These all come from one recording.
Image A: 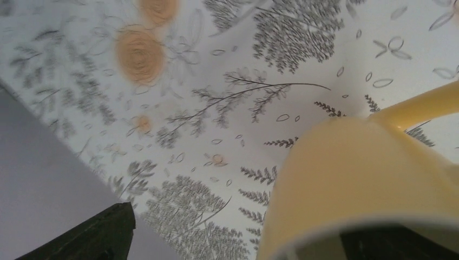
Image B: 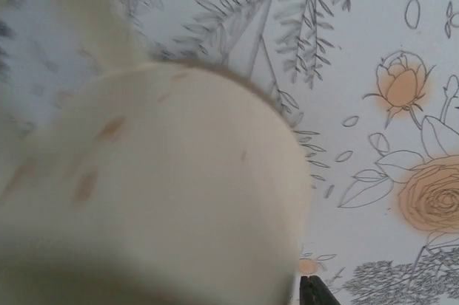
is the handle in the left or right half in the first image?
right
